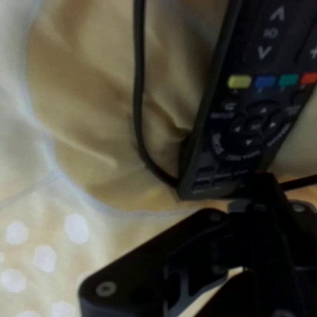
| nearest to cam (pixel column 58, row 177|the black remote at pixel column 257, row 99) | the black remote at pixel column 257, row 99 |
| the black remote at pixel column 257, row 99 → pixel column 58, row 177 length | 9 cm |
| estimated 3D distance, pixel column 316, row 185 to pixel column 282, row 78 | 6 cm |
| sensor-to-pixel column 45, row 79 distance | 12 cm |
